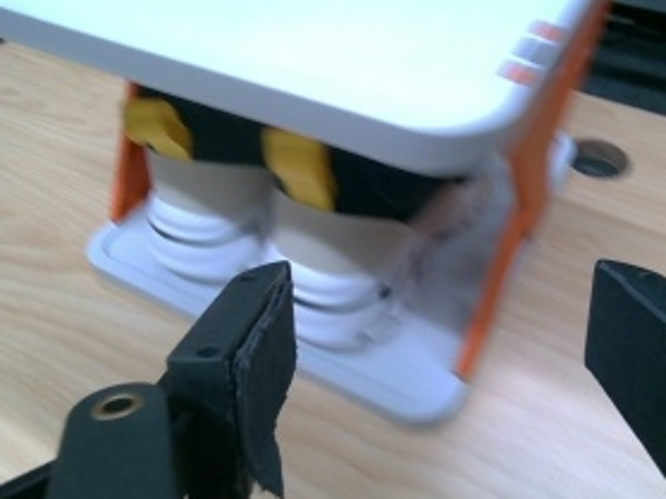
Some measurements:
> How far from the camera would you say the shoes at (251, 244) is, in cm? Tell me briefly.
The z-distance from the camera to the shoes at (251, 244) is 30.4 centimetres.
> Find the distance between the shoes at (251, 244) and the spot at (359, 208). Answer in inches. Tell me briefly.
Between the shoes at (251, 244) and the spot at (359, 208), the distance is 3.8 inches.
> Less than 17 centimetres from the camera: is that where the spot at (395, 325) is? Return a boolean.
false
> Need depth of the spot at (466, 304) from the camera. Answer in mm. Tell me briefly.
The spot at (466, 304) is at a depth of 283 millimetres.
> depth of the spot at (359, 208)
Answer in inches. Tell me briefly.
The spot at (359, 208) is at a depth of 9.0 inches.
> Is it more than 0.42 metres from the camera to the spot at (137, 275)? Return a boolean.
false
